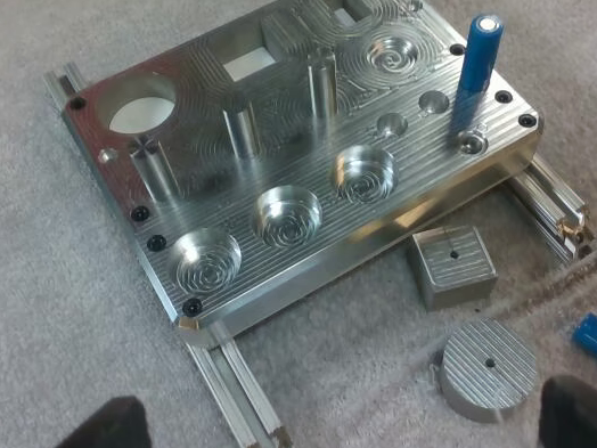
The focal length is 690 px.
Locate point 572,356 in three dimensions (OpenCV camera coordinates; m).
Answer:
(0.157, 0.076, 0.396)

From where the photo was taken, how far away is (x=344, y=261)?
39.9 centimetres

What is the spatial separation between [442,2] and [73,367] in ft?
1.235

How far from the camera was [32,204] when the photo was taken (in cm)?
47.7

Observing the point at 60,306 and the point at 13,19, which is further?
the point at 13,19

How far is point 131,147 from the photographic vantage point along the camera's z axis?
0.371 meters

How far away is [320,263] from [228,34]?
17.9cm

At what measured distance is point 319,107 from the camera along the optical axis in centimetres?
41.6

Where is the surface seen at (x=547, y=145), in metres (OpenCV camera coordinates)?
(0.169, -0.053, 0.468)

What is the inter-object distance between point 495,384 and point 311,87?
19.4 centimetres

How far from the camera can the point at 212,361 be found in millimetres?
388

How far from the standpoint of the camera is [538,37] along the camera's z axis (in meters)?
0.516

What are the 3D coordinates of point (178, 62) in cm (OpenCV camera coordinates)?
(-7.8, -10.5, 45.3)

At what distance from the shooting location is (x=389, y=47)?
448mm

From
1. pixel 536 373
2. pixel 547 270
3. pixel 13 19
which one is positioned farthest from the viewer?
pixel 13 19

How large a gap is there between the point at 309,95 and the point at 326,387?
0.578ft

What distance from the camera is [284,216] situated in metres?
0.393

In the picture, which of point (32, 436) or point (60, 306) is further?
point (60, 306)

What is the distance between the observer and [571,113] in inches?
18.86

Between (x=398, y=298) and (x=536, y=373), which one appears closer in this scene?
(x=536, y=373)

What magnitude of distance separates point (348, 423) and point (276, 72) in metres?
0.219

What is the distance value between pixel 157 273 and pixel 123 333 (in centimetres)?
6.8

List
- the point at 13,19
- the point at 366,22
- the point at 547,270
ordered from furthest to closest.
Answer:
the point at 13,19 > the point at 366,22 > the point at 547,270
